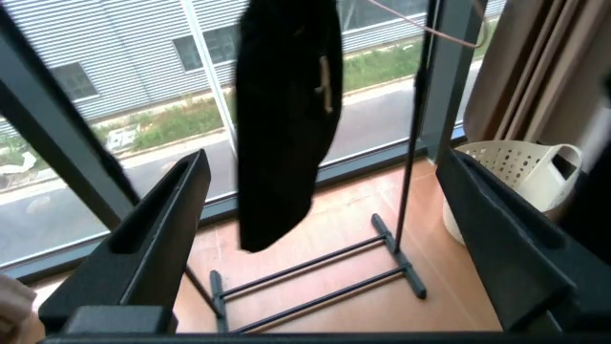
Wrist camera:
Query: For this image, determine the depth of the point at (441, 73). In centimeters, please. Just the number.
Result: 136.5
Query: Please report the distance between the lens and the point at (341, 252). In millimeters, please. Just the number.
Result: 1327
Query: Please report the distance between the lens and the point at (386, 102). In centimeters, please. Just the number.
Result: 150.6
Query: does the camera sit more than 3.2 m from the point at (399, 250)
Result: no
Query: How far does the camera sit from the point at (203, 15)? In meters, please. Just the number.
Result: 1.000
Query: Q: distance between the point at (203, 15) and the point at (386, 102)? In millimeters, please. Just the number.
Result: 899
